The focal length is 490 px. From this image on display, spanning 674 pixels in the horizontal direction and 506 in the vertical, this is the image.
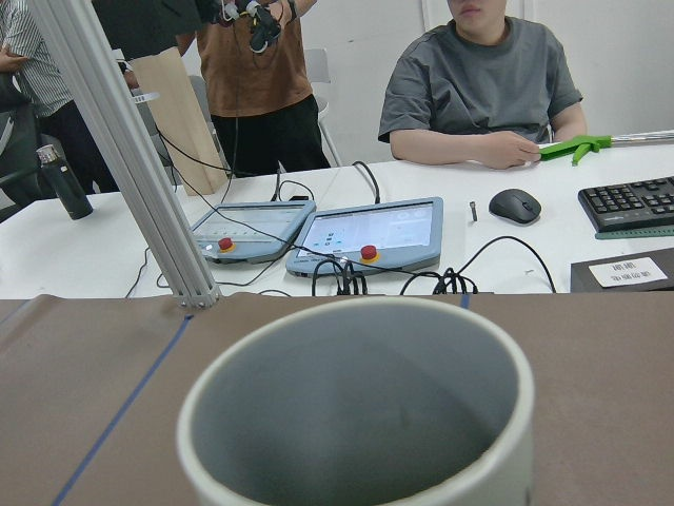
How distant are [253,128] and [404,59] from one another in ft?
2.01

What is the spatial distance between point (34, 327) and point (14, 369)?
10.4 cm

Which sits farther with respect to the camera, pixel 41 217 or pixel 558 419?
pixel 41 217

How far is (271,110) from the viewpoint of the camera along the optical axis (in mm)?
1652

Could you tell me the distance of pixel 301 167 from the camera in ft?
5.81

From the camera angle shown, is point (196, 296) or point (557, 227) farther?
point (557, 227)

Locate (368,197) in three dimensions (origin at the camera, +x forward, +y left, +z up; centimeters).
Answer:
(116.3, -7.1, 12.8)

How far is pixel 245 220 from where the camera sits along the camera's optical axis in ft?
3.79

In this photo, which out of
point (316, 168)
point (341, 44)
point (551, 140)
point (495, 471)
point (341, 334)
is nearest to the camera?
point (495, 471)

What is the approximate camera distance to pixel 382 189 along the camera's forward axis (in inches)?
46.62

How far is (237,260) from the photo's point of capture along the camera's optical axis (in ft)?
3.38

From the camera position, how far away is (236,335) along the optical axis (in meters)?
0.68

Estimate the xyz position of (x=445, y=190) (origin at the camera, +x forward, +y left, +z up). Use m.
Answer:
(1.104, -0.244, 0.138)

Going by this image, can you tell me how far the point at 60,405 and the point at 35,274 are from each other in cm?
74.3

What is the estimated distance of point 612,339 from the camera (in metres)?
0.52

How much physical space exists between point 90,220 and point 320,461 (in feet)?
5.00

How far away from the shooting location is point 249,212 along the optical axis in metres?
1.19

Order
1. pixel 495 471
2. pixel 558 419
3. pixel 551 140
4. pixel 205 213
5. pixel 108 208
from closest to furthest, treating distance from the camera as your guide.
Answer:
pixel 495 471 < pixel 558 419 < pixel 205 213 < pixel 551 140 < pixel 108 208

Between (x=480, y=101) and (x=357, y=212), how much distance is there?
52.4 centimetres

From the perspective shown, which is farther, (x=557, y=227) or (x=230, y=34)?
(x=230, y=34)

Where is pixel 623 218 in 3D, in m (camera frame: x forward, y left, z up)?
(0.831, -0.488, 0.056)

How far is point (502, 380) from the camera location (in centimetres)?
13.0

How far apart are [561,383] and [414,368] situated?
0.40 meters
